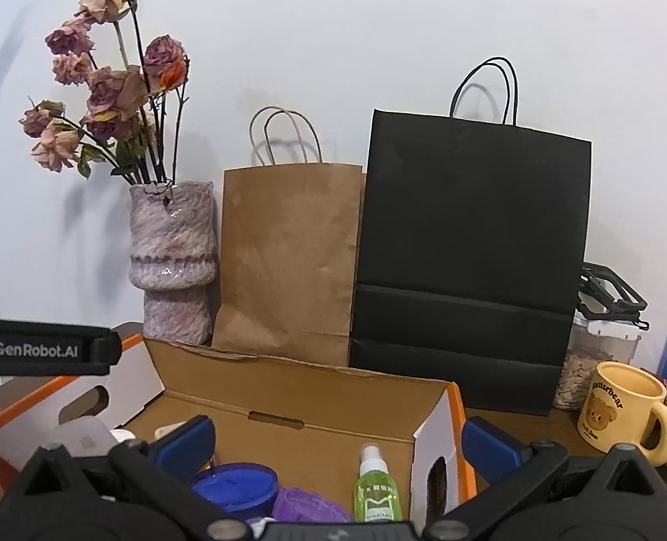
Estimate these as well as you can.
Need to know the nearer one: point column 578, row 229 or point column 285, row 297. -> point column 578, row 229
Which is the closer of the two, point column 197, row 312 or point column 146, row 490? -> point column 146, row 490
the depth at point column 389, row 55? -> roughly 48.2 cm
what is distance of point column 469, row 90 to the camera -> roughly 46.6 cm
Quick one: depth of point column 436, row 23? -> roughly 45.5 cm
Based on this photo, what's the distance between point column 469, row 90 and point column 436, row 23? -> roughly 11.9 cm
